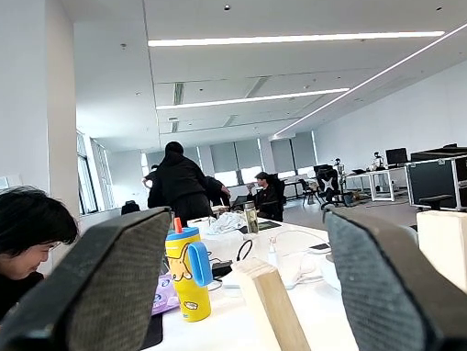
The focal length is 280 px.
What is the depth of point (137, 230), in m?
0.075
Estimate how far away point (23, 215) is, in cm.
80.7
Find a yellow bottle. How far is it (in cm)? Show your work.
Pixel: (187, 255)
Endpoints: (181, 229), (202, 319)
Apparent size = sqrt((202 - 181)**2 + (319 - 229)**2) = 92 px
Actual size ~ 21.3 cm
Distance = focal length * actual size / apparent size = 280 * 21.3 / 92 = 64.8 cm
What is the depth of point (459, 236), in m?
0.212
